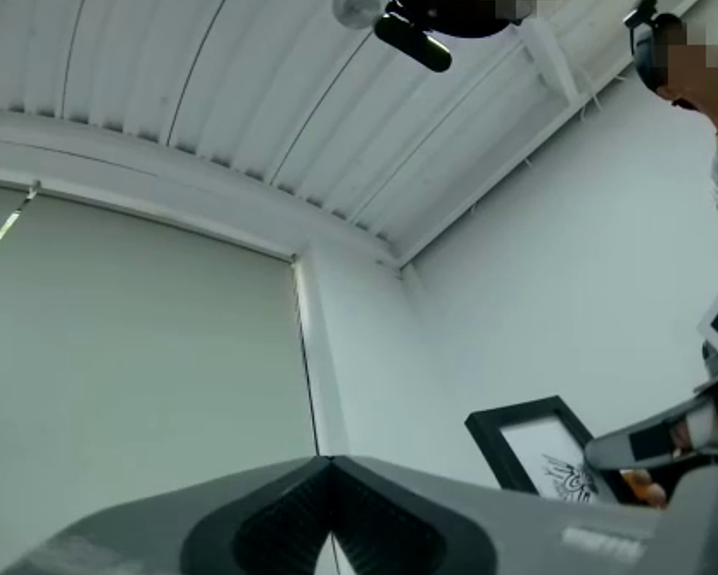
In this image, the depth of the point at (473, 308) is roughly 1.854 m.
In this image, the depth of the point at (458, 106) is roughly 1.510 m.
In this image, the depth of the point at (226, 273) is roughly 1.391 m.
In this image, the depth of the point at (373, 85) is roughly 1.345 m.
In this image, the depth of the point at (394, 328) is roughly 1.811 m.
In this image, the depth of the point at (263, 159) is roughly 1.537 m.
